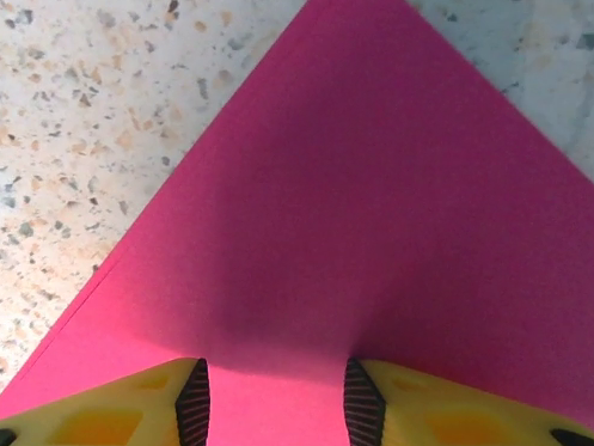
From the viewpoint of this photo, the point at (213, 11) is 77 millimeters away.
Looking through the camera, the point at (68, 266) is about 102 millimeters away.
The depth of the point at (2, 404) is 123 millimeters.
